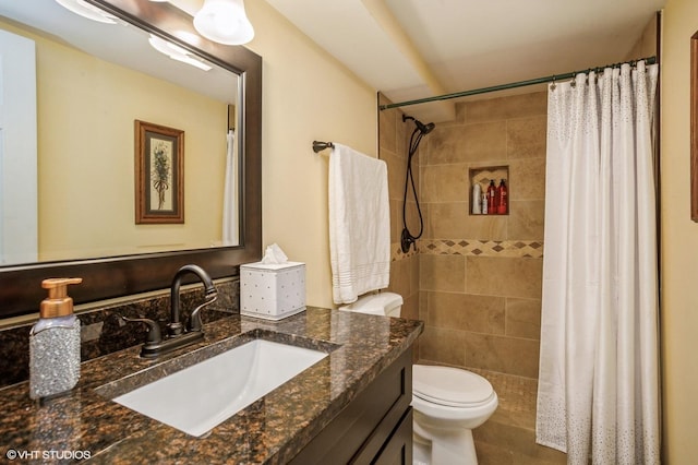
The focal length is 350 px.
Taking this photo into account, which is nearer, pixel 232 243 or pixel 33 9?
pixel 33 9

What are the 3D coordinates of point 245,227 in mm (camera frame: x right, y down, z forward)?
(-369, -18, 1255)

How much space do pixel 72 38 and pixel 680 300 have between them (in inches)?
85.6

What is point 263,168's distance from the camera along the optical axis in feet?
4.43

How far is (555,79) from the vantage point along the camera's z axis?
1772mm

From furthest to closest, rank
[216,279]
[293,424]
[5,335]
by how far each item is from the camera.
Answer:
[216,279], [5,335], [293,424]

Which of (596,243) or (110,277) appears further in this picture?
(596,243)

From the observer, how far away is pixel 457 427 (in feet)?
5.44

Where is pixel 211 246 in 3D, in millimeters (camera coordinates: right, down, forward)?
(-453, 45, 1150)

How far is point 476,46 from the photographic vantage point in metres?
1.97

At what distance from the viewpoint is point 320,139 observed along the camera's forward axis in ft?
5.52

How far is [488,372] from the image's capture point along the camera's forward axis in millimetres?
2822

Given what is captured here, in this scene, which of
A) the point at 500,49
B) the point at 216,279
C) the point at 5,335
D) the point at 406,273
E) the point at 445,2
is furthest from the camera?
the point at 406,273

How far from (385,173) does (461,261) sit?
4.12 feet

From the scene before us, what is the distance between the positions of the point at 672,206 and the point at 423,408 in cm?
139

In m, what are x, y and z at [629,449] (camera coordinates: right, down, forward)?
(1.28, 0.99, 1.60)

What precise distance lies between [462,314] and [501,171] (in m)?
1.21

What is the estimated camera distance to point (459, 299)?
293cm

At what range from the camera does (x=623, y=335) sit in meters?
1.61

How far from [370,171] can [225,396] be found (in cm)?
135

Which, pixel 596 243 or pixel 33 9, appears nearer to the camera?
pixel 33 9

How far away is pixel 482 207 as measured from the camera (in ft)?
9.39

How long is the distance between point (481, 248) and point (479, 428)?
1.31m
